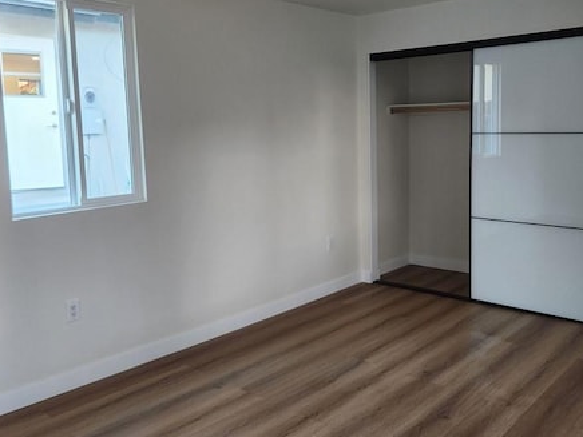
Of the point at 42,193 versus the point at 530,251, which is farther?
the point at 530,251

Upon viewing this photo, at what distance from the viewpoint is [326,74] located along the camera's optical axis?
14.6 feet

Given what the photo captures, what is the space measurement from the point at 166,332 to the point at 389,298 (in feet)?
6.16

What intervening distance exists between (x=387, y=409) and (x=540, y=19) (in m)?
2.79

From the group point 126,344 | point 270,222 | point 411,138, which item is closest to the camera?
point 126,344

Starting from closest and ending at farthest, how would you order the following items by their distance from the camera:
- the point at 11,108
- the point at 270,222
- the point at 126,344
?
1. the point at 11,108
2. the point at 126,344
3. the point at 270,222

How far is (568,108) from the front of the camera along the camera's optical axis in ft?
11.9

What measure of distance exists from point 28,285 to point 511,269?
10.7 feet

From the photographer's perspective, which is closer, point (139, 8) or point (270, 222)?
point (139, 8)

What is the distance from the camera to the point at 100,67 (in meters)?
3.20

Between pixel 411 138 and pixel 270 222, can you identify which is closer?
pixel 270 222

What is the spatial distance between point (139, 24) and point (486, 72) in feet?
8.28

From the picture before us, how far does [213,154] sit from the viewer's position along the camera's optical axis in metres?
3.69

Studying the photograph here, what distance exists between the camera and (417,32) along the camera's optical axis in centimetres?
426

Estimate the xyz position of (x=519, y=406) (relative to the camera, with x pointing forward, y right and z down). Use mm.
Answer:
(2746, 1163, 958)

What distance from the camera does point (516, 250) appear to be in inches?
160

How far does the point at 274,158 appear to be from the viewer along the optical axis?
13.5ft

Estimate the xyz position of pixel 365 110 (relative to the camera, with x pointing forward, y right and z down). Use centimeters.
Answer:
(474, 67, -97)

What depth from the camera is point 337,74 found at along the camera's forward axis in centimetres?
455

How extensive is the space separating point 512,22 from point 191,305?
3.01 metres

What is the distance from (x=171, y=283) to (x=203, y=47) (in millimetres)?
1561

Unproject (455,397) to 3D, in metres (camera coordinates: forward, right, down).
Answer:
(2.88, 0.87, 0.95)

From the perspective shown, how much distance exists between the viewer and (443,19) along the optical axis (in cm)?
408
